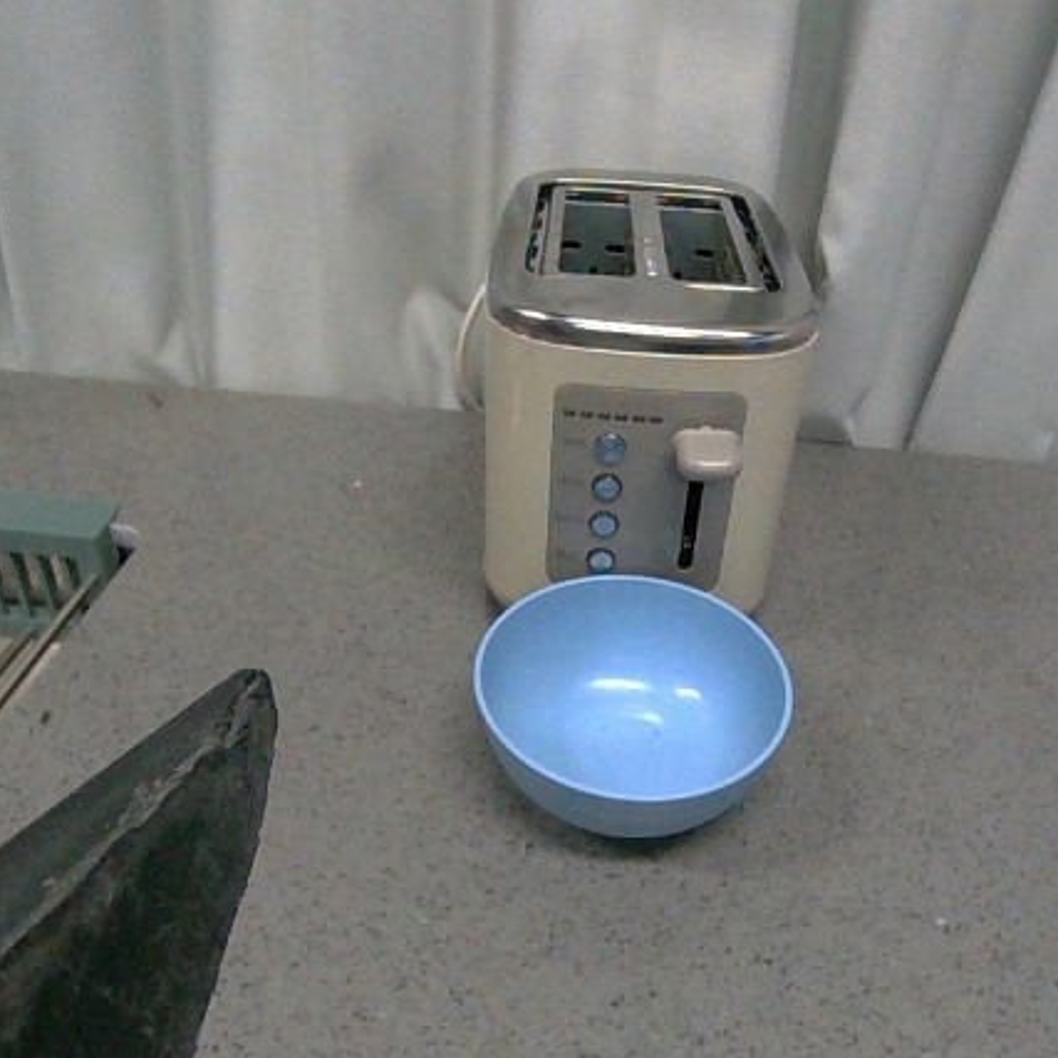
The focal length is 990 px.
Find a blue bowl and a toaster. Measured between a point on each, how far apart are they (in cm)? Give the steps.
Blue bowl: pixel (638, 702), depth ≈ 47.8 cm
Toaster: pixel (647, 313), depth ≈ 42.1 cm
Offset across the image ≈ 17.5 cm
Depth offset = 47.8 - 42.1 = 5.7 cm
Total distance = √(offset across the image² + depth offset²) = √(17.5² + 5.7²) = 18.4 cm
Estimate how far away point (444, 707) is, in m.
0.48
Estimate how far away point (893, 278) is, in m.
0.64
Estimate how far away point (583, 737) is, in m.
0.46
